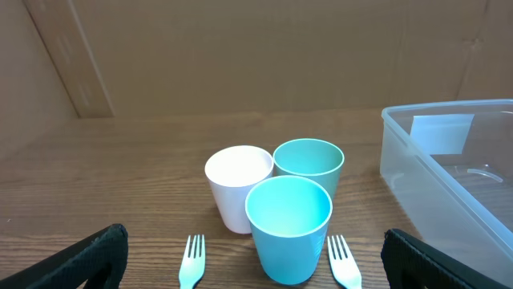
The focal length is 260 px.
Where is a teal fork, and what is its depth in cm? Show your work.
Position in the image: (193, 262)
Edge pixels: (183, 259), (205, 265)
Size in the image = √((205 − 183)² + (265 − 259)²) = 23 px
True size ≈ 2.5 cm
Distance from the camera = focal length × true size / size in the image = 260 × 2.5 / 23 = 28.3 cm
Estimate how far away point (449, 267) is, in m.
0.07
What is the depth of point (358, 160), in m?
0.42
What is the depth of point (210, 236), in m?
0.31
